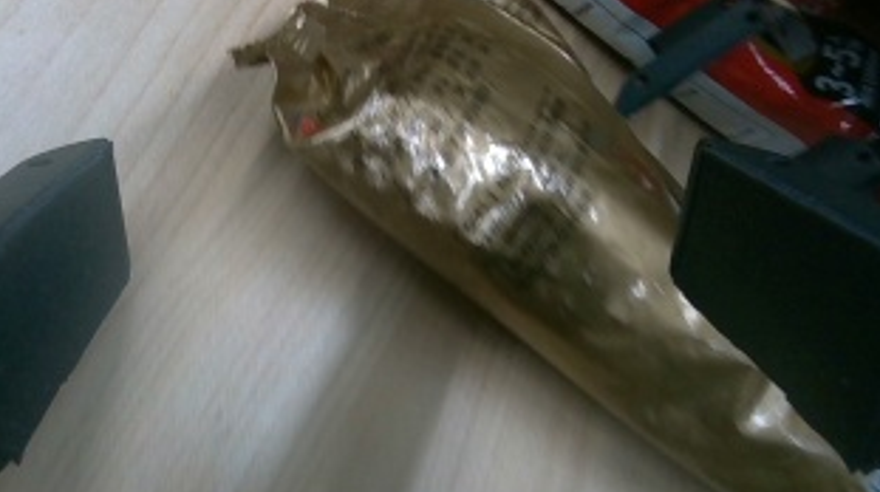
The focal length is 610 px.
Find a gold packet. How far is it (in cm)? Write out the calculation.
Position in the image: (445, 114)
Opposite edges: (521, 338), (663, 169)
Size in the image = √((663 - 521)² + (338 - 169)²) = 221 px
Physical size ≈ 4.2 cm
Distance = focal length · physical size / size in the image = 610 · 4.2 / 221 = 11.6 cm
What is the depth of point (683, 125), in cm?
18.8
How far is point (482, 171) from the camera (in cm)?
11.3
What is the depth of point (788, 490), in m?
0.112
